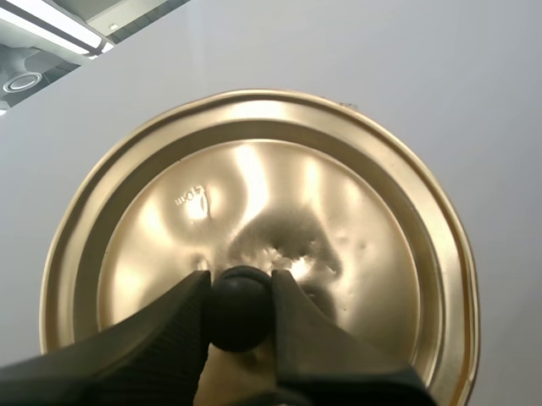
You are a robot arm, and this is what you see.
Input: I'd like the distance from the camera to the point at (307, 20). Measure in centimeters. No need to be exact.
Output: It's about 33 cm away.
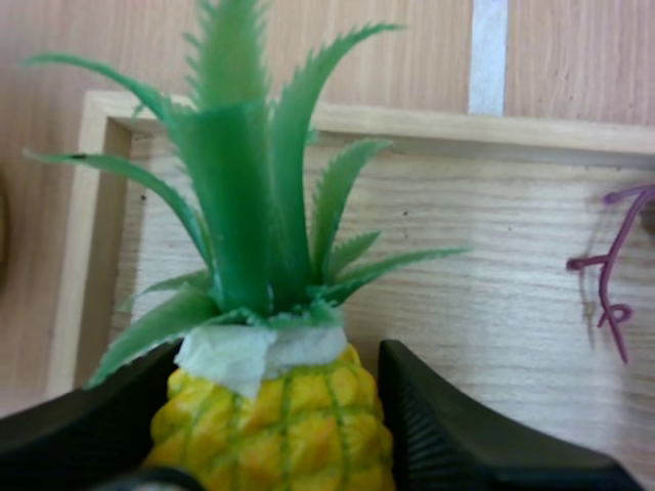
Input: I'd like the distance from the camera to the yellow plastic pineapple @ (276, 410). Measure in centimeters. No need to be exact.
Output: It's about 8 cm away.
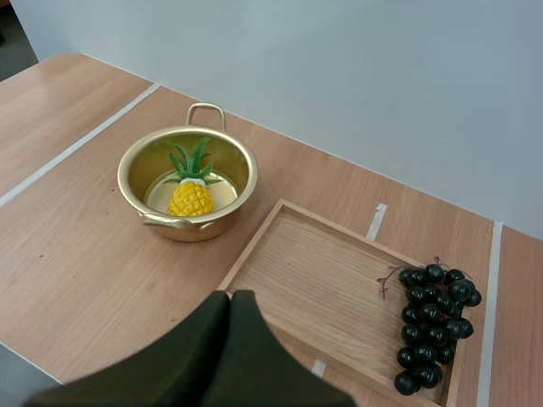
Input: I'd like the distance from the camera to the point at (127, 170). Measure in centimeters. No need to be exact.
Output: It's about 43 cm away.
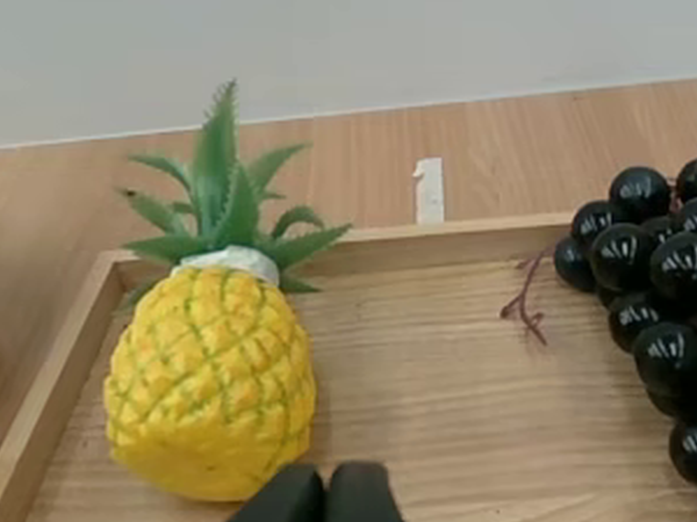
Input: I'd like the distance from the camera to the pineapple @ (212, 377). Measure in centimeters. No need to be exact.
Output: It's about 24 cm away.
